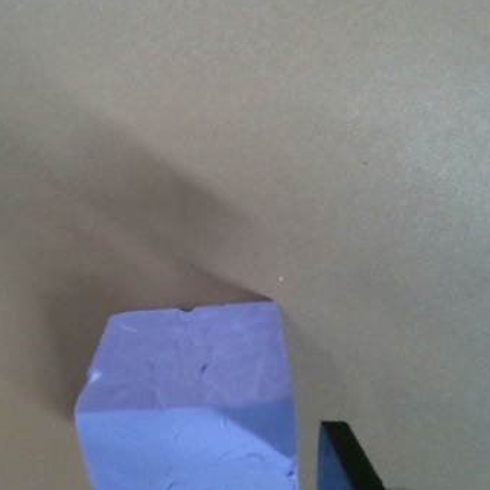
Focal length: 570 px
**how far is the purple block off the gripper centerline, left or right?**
Right by 10 mm

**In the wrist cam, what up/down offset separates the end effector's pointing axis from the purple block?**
Up by 18 mm

